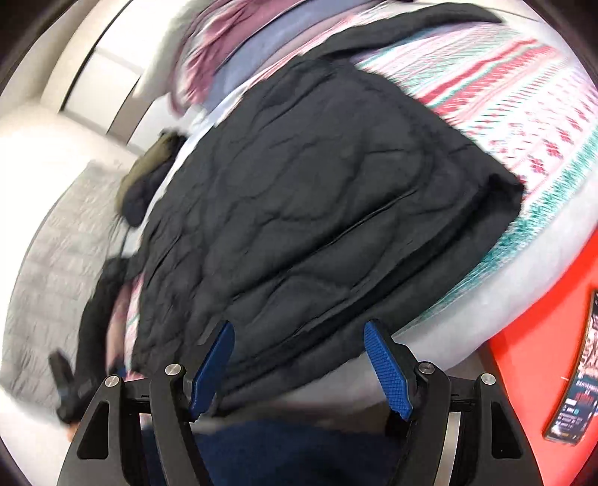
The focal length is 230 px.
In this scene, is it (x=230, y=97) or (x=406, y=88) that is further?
(x=230, y=97)

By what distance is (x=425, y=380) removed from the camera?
0.203ft

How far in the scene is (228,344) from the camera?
0.097 metres

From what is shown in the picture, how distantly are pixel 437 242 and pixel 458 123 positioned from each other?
0.444ft

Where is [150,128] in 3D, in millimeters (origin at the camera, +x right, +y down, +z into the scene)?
(-1522, -1332, 1730)

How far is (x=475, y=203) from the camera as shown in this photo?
111 millimetres

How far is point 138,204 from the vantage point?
3.209 ft

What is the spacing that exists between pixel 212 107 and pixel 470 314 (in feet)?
3.009

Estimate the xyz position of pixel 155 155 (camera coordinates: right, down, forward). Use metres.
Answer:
(-0.720, -0.518, 0.917)

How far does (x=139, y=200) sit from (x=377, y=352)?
1.275 metres

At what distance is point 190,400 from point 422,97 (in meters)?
0.310

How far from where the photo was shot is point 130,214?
101.9cm

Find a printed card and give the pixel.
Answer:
(576, 374)

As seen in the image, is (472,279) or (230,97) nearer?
(472,279)

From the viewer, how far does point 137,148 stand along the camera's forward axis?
72.10 inches

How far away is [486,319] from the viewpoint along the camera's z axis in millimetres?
112

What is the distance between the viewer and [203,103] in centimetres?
64.6

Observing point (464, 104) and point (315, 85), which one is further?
point (315, 85)
